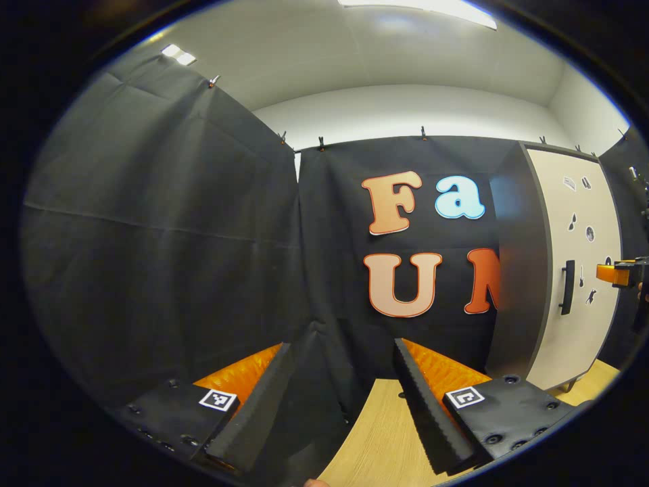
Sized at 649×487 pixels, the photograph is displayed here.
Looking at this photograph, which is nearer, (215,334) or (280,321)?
(215,334)

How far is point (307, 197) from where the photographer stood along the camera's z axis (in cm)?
112.3

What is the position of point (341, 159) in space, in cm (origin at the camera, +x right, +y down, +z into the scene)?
(9.1, -53.6, 113.6)

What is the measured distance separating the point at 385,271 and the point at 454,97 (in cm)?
200.7

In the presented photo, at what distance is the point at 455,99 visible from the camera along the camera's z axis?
1312mm

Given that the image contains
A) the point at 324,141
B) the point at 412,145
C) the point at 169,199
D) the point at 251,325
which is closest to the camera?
the point at 169,199

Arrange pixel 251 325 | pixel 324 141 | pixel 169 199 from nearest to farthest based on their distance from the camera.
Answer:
pixel 169 199
pixel 251 325
pixel 324 141

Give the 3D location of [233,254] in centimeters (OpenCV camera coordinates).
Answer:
(-28.8, 3.9, 63.9)

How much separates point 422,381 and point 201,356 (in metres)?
0.573

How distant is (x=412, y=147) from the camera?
3.294ft

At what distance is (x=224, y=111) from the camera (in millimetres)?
595

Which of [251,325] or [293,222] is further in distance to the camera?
[293,222]

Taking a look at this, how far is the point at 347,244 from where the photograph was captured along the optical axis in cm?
105.3

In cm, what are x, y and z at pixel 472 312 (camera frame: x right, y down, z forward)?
(65.3, 34.9, 75.0)

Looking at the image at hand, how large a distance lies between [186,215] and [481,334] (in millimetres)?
1220

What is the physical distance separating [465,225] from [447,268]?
0.243m

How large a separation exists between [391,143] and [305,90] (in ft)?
6.518

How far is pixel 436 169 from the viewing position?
0.936 metres

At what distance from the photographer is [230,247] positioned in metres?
0.632

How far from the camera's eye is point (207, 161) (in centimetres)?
55.4

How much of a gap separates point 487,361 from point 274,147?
1494mm

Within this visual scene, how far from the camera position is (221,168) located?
2.014 ft

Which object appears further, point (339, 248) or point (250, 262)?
point (339, 248)
